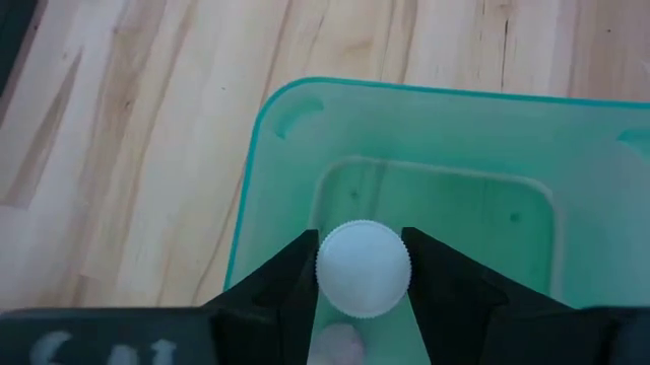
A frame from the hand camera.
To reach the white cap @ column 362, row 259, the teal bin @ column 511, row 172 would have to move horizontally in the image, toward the left.
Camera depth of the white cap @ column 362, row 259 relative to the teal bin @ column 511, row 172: closer.
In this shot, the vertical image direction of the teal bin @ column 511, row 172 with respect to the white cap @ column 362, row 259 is up.
